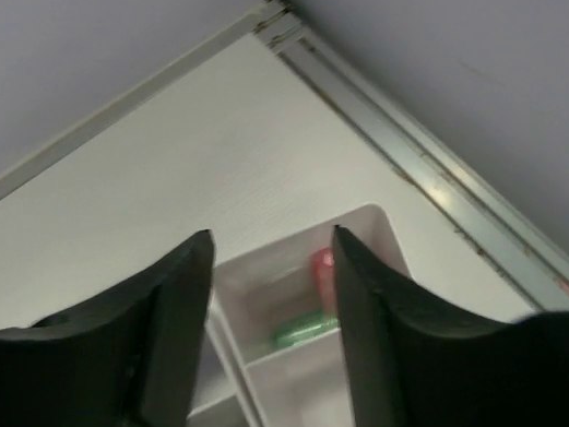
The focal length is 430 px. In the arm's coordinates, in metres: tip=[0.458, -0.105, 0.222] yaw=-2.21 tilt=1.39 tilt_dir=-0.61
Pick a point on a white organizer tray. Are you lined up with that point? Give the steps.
White organizer tray: pixel (267, 286)
Where the gripper would land if it went straight down: (325, 333)
Gap right in the picture ≈ -0.026 m
Gap up in the picture ≈ 0.015 m
Picture right, in the arm's axes = (cos(yaw), sin(yaw)) = (cos(-2.21), sin(-2.21)) = (-0.597, -0.803)
Picture up, in the arm's axes = (-sin(yaw), cos(yaw)) = (0.803, -0.597)
Move = gap right × picture right + gap up × picture up = -0.026 × (-0.597, -0.803) + 0.015 × (0.803, -0.597) = (0.028, 0.012) m
New position = tip + move = (0.458, -0.105) + (0.028, 0.012) = (0.486, -0.093) m
Distance to move = √(0.028² + 0.012²) = 0.030 m
Lined up (within 0.02 m)? 0.030 ≥ 0.02, so no
